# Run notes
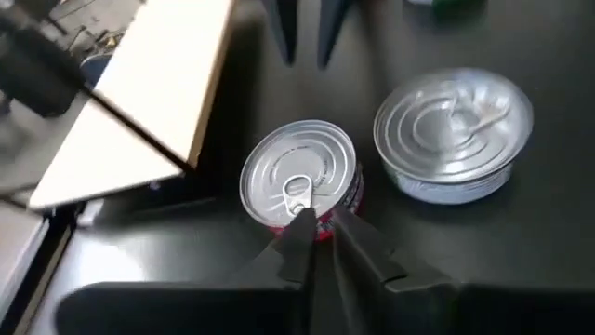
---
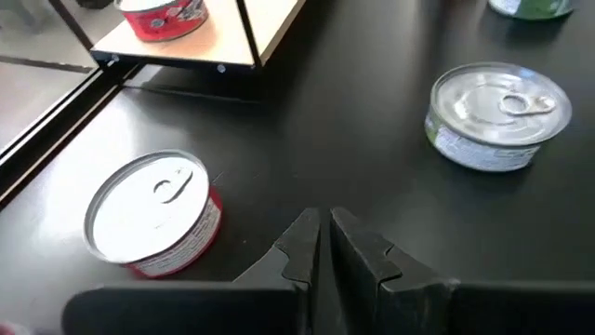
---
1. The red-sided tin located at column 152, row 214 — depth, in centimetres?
19.1cm
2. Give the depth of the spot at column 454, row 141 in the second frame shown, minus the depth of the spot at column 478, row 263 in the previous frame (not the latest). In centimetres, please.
4.7cm
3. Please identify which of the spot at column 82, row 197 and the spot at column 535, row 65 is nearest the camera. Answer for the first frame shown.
The spot at column 535, row 65
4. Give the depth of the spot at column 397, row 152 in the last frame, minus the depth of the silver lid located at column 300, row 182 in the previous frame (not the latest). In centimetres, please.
4.6cm
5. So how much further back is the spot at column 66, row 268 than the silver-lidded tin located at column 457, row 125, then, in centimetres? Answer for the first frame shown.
11.9cm
